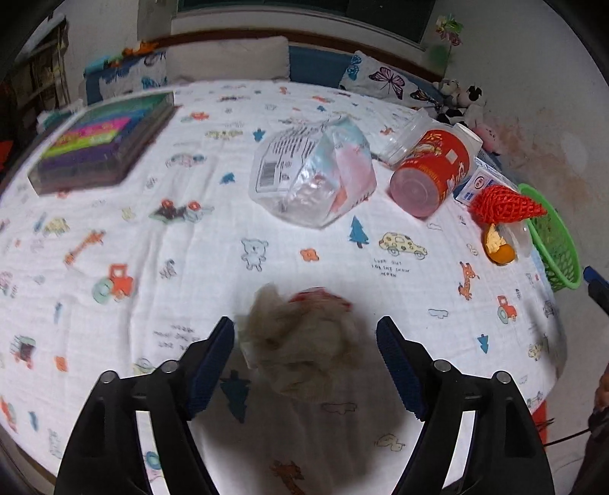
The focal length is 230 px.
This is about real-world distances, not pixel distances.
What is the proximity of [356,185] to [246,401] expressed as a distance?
19.5 centimetres

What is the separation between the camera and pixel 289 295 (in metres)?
0.16

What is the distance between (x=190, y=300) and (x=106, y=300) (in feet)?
0.23

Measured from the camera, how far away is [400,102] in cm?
94.9

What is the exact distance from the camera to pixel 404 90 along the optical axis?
3.014ft

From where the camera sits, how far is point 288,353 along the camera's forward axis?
135 mm

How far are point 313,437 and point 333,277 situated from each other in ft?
0.37

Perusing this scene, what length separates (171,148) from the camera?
234 millimetres

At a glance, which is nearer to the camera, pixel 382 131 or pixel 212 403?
pixel 212 403

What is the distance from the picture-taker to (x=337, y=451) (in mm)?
104

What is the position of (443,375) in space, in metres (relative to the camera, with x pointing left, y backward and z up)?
(-0.049, -0.063, -0.040)

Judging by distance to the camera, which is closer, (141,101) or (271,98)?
(141,101)

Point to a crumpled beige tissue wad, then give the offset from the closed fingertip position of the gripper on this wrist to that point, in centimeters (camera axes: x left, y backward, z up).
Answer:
(301, 343), offset (0.1, -1.0, -1.8)

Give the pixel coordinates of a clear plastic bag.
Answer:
(312, 175)

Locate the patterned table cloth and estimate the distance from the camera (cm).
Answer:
[152, 267], 14.7 cm

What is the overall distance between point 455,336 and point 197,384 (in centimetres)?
18.9

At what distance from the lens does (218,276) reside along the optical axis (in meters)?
0.15

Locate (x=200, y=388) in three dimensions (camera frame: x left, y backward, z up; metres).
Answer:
(0.036, -0.068, -0.046)

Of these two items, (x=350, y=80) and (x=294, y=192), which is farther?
(x=350, y=80)

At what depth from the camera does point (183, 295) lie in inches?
5.57
